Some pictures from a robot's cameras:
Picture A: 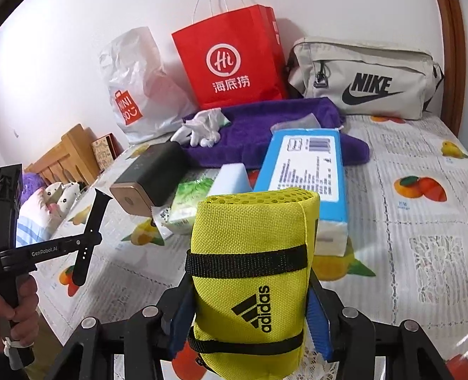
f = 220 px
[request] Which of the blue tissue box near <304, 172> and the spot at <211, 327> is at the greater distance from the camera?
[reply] blue tissue box near <304, 172>
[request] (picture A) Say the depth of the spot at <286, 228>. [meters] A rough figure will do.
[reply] 0.09
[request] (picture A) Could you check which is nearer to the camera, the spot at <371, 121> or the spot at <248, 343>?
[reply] spot at <248, 343>
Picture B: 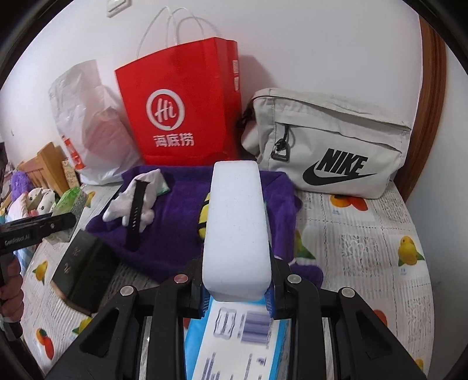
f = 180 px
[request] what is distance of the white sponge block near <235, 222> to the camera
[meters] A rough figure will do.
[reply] 0.09
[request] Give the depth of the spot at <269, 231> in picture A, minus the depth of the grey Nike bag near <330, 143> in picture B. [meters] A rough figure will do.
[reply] -0.17
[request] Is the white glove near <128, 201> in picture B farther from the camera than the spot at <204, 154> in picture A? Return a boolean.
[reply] False
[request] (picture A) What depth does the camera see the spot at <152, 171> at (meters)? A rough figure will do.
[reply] 0.31
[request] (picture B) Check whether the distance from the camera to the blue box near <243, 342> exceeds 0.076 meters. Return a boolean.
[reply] True
